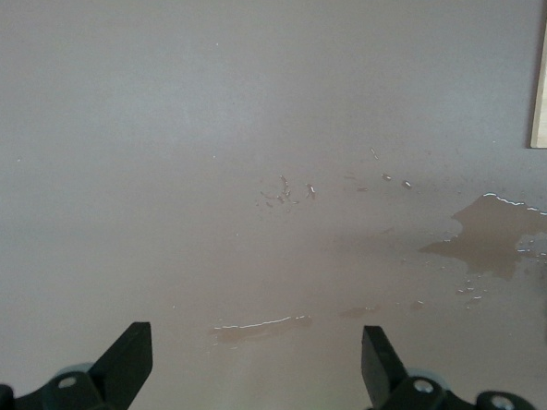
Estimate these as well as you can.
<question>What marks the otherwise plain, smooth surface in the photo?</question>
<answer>The surface is marked by scattered droplets and irregular patches of liquid.</answer>
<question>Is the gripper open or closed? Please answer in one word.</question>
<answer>Open</answer>
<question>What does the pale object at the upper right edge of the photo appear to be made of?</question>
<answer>Light-coloured wood</answer>
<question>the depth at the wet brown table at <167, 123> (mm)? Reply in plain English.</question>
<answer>The distance from the camera to the wet brown table at <167, 123> is 594 millimeters.</answer>
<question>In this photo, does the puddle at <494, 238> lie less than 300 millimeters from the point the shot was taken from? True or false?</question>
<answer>False.</answer>
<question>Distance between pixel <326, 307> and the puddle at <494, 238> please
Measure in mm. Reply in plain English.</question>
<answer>A straight line from pixel <326, 307> to the puddle at <494, 238> would be 305 millimeters long.</answer>
